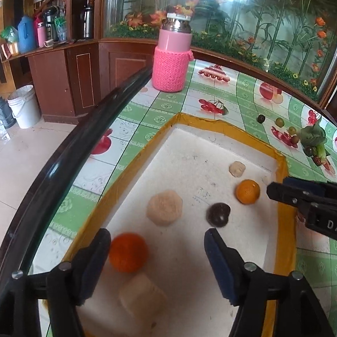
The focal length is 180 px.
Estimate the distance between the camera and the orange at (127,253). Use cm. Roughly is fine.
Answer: It's roughly 12 cm from the lens.
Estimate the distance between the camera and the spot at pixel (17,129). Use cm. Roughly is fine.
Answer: It's roughly 126 cm from the lens.
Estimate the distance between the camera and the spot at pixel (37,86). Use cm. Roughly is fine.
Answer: It's roughly 106 cm from the lens.
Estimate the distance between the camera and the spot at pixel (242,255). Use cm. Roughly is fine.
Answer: It's roughly 16 cm from the lens.
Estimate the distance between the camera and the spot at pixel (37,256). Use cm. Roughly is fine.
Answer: It's roughly 12 cm from the lens.
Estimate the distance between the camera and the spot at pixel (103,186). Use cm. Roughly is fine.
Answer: It's roughly 19 cm from the lens.
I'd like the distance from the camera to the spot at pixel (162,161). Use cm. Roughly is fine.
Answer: Somewhere near 23 cm.
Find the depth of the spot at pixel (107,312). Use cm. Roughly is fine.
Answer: Roughly 11 cm from the viewpoint.
